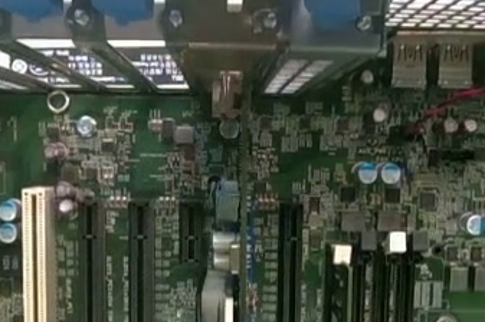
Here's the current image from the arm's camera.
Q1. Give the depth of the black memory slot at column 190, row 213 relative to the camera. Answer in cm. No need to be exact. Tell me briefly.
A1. 23 centimeters or so.

